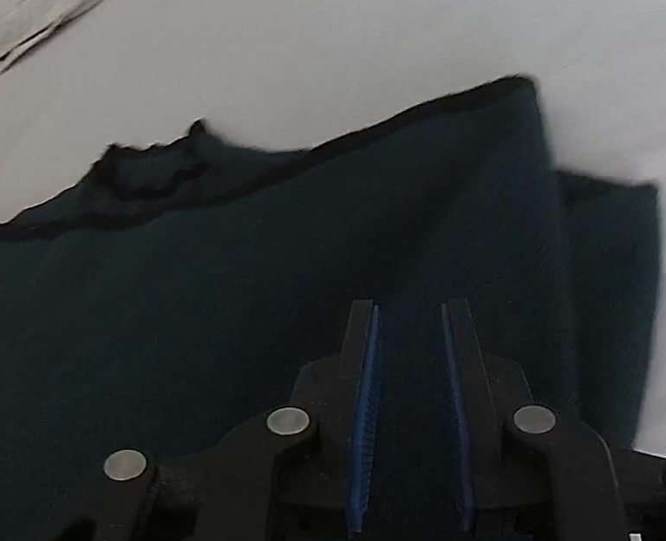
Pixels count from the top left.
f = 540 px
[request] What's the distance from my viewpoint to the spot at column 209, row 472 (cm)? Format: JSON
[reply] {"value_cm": 7.2}
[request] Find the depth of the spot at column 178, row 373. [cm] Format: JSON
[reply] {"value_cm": 23.2}
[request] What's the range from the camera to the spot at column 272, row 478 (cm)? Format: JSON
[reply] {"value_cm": 7.2}
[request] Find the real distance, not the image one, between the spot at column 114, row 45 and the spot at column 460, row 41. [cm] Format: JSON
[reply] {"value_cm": 41.1}
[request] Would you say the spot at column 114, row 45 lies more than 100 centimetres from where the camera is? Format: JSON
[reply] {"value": false}
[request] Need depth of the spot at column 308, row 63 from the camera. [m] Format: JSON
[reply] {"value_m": 0.336}
